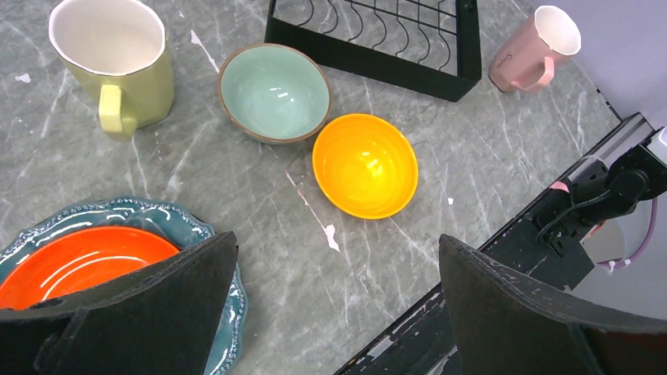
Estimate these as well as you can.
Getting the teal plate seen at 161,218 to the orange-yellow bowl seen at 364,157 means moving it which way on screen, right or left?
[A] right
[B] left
[A] right
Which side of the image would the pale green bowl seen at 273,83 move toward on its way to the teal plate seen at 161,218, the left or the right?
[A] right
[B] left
[B] left
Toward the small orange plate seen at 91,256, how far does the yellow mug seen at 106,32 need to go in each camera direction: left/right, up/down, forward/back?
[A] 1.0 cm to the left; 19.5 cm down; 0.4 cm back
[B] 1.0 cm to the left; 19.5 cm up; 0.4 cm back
[A] 1.0 cm to the left; 19.5 cm down; 0.4 cm back
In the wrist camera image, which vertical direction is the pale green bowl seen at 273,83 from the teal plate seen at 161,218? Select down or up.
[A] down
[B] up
[B] up
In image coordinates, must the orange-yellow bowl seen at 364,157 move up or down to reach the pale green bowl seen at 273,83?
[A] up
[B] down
[A] up
